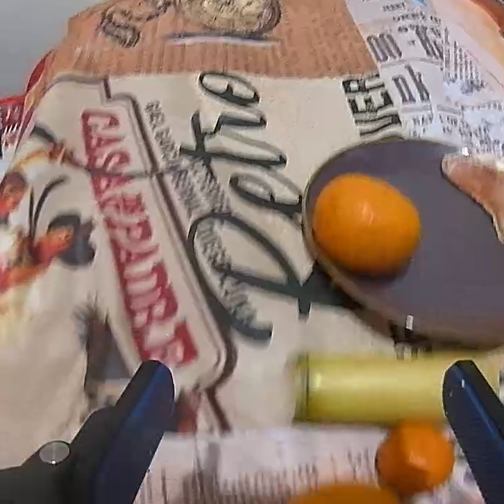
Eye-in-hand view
From the camera's view, relative to the grey plate at <465, 290>, the newspaper-print cloth at <141, 224> is on the left.
Compared with the newspaper-print cloth at <141, 224>, the large orange at <364, 224> sits to the right in the photo.
